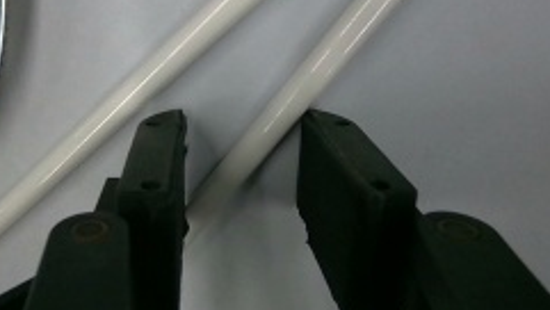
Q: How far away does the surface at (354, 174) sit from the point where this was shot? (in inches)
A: I'd estimate 3.0in.
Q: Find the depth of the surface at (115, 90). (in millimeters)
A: That's 102mm.
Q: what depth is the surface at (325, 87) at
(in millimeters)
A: That's 106mm.
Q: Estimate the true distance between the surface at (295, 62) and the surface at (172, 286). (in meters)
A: That's roughly 0.054m.
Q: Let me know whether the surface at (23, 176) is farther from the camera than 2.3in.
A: Yep
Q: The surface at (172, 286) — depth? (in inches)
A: Somewhere near 2.8in.
